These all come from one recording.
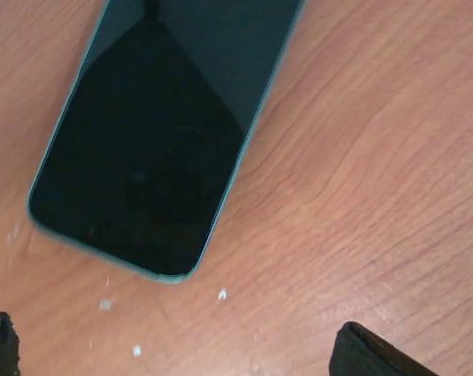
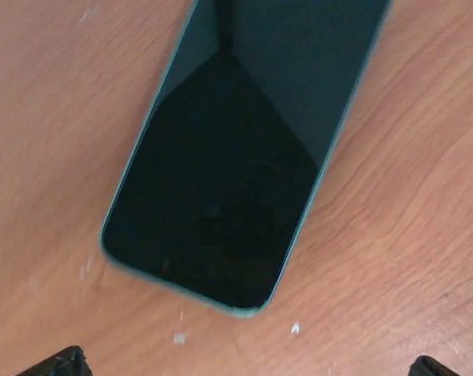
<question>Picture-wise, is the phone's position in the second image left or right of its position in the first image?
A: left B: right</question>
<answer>B</answer>
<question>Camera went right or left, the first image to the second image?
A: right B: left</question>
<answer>B</answer>
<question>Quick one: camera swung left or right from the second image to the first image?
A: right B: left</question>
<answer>A</answer>
